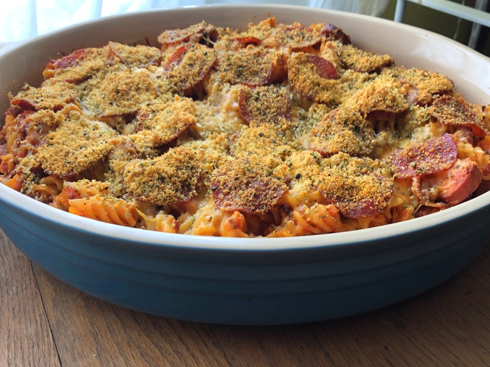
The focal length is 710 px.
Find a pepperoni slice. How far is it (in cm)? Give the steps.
Pixel: (246, 187)
Opposite edges: (211, 181), (283, 193)
Span in the image = √((283 - 211)² + (193 - 181)²) = 73 px
Physical span ≈ 4.1 cm
Distance = focal length × physical span / span in the image = 710 × 4.1 / 73 = 39.9 cm
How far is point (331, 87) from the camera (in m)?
0.497
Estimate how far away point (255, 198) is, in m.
0.394
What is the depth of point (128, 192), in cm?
40.8
